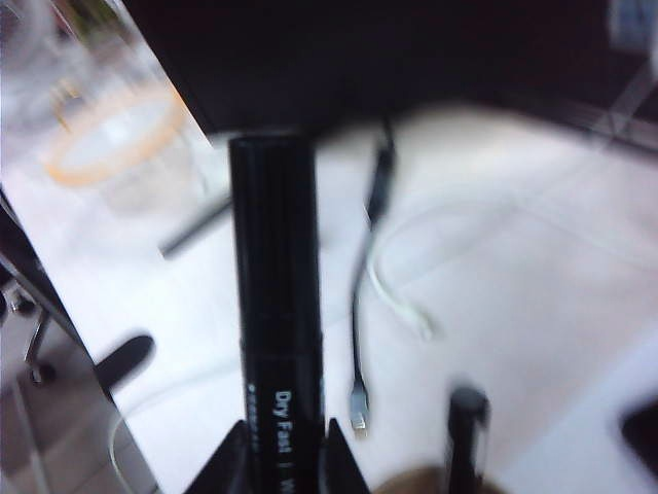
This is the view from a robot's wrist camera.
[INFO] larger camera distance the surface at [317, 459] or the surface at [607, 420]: The surface at [607, 420]
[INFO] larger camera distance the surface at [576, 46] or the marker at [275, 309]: The surface at [576, 46]
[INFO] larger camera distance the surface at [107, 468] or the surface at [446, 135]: The surface at [107, 468]
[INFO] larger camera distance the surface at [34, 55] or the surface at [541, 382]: The surface at [34, 55]
